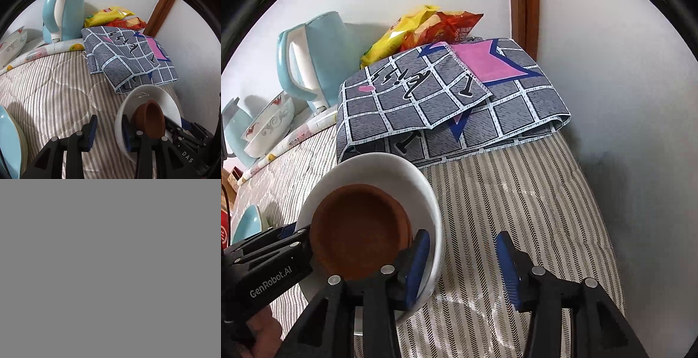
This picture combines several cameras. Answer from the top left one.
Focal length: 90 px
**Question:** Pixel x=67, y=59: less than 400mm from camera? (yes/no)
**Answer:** yes

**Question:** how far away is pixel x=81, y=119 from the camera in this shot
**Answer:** 131mm

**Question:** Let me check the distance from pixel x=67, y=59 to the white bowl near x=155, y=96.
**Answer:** 210mm

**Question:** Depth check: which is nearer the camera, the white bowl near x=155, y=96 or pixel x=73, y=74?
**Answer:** the white bowl near x=155, y=96

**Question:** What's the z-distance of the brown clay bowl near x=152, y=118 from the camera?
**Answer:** 120mm

